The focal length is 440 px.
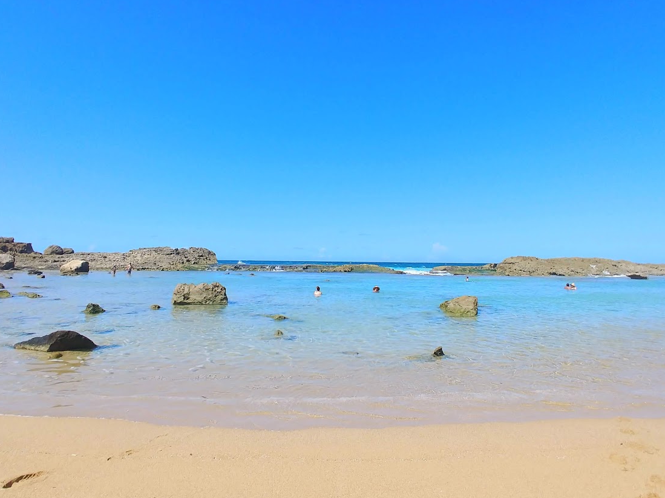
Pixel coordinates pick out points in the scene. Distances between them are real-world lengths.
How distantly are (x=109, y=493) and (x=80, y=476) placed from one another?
0.63 m

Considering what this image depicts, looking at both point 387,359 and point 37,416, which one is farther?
point 387,359

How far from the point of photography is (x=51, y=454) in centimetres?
541

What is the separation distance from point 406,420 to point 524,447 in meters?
1.78

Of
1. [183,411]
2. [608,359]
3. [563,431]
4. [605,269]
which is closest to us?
[563,431]

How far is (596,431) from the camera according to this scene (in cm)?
607

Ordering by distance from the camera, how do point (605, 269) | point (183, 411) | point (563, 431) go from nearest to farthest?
point (563, 431), point (183, 411), point (605, 269)

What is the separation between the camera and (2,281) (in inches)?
1510

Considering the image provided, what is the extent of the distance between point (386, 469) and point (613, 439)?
125 inches

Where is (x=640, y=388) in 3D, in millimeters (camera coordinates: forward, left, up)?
(8364, -5882, -2668)

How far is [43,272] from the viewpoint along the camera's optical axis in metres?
56.3

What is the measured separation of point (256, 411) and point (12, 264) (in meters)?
62.0

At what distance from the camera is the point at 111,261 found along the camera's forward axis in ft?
245

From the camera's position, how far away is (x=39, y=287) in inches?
1280

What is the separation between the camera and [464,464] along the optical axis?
5.01 m

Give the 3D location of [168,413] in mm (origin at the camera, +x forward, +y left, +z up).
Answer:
(7137, 2510, -2527)

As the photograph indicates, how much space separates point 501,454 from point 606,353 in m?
8.07

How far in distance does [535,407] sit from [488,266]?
74065 millimetres

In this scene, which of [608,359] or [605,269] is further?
[605,269]

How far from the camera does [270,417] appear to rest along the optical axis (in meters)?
6.93

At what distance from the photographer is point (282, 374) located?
958 centimetres

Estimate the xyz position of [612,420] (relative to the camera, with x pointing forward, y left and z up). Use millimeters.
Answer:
(6527, -4137, -2538)

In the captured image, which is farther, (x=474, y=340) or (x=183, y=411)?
(x=474, y=340)
